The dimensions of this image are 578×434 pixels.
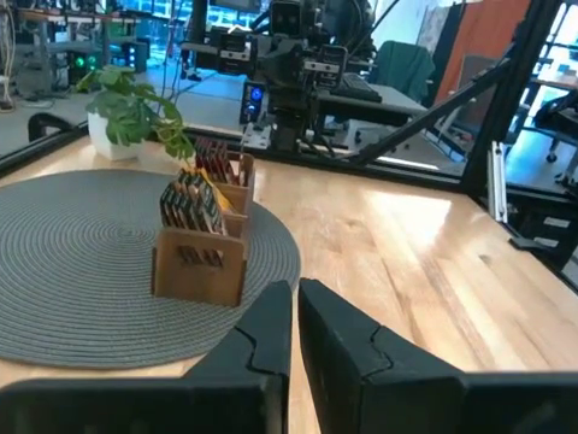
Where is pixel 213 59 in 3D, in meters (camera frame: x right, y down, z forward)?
(-0.233, -0.482, 1.185)

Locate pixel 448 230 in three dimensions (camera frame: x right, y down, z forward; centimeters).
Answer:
(23.2, 2.1, 59.2)

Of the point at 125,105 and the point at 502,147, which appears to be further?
the point at 502,147

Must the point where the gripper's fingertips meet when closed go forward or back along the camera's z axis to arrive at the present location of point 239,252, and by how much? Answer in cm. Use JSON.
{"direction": "forward", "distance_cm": 20.6}

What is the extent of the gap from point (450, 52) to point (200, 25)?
3152 mm

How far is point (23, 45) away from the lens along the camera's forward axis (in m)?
3.828

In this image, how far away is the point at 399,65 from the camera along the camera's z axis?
137.73 inches

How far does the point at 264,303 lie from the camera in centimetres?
8.8

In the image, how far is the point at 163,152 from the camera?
26.52 inches

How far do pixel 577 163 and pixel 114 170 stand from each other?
87.3 centimetres

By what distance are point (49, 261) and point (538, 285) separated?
0.543m

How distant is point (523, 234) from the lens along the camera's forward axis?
0.791 metres

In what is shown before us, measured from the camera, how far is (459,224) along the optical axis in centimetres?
62.1

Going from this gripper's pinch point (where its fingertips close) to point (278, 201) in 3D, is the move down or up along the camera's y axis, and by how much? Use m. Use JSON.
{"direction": "up", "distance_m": 0.042}

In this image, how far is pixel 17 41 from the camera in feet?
12.482

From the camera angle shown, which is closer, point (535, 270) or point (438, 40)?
point (535, 270)

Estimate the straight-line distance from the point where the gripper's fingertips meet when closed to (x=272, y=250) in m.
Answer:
0.332

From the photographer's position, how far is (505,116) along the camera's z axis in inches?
27.80

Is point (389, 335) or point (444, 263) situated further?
point (444, 263)

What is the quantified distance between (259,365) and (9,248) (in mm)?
387

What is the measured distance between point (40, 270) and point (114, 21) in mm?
4839

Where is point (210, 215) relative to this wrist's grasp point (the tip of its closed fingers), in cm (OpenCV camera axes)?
(-7.0, -2.2, 22.7)

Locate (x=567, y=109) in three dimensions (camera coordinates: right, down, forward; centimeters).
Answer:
(57.6, -22.4, 86.0)

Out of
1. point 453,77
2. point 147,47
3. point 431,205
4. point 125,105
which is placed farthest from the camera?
point 147,47

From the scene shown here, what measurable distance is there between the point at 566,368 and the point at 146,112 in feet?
1.889

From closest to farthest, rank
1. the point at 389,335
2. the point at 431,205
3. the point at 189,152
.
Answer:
the point at 389,335
the point at 189,152
the point at 431,205

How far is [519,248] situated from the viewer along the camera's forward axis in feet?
1.890
